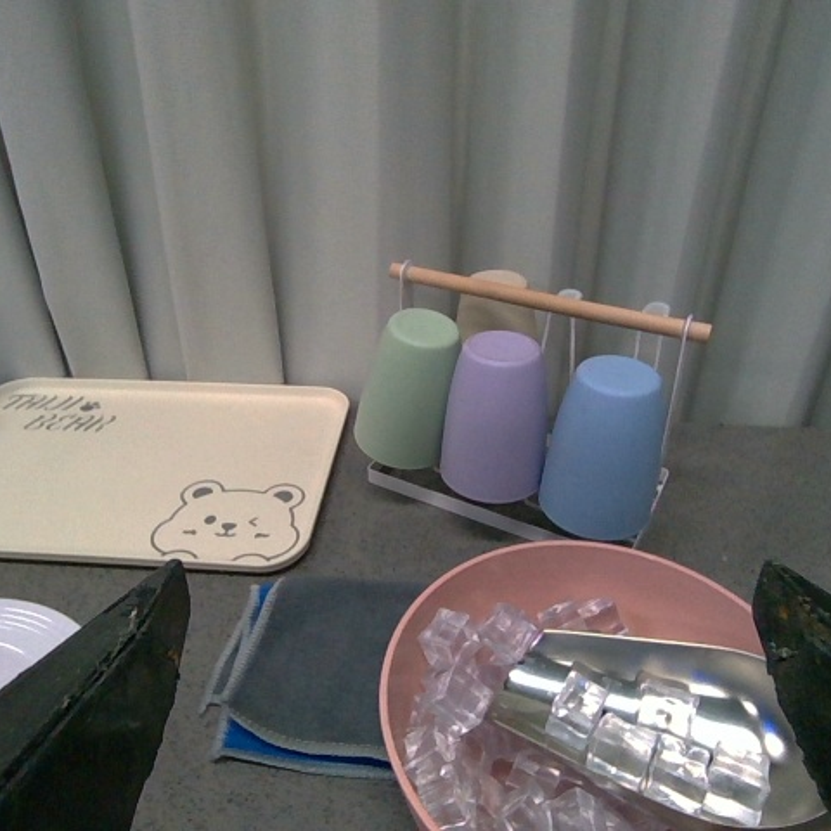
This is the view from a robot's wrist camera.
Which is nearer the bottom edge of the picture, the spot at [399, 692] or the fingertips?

The spot at [399, 692].

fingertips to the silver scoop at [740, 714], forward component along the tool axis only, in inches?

4.5 in.

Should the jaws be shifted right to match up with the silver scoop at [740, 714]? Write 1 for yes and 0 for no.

1

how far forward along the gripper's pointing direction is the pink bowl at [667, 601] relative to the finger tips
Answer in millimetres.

198 mm.

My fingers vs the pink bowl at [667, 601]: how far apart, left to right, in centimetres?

13.6 cm to the right.

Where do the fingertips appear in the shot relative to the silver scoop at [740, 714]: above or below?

Above.

